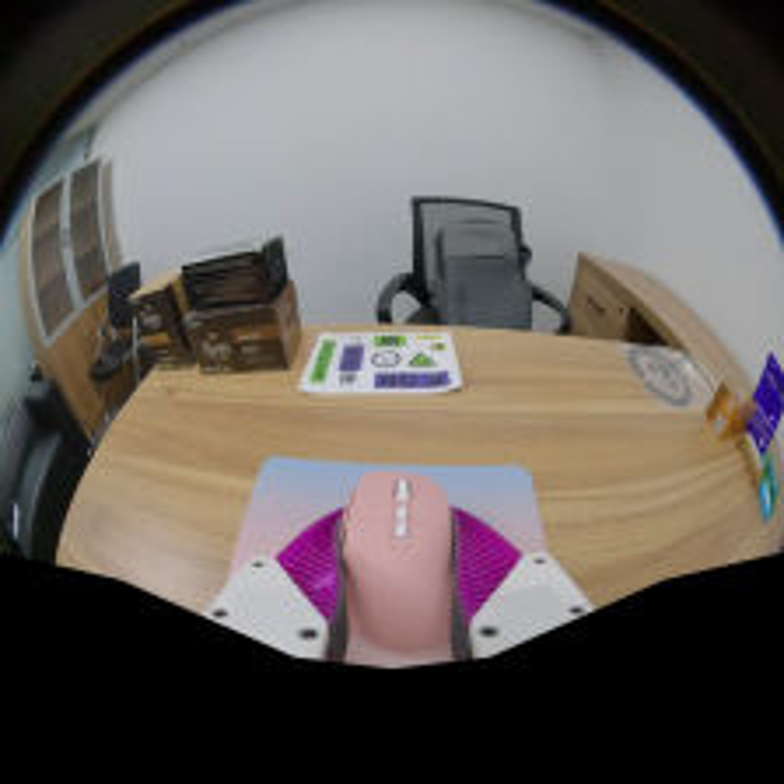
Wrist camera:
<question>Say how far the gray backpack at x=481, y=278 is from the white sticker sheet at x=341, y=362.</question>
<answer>70.4 cm</answer>
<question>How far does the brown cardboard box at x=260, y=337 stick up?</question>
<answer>9.1 cm</answer>
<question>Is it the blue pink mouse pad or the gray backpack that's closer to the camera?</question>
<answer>the blue pink mouse pad</answer>
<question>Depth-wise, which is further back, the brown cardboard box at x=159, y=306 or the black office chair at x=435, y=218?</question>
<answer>the black office chair</answer>
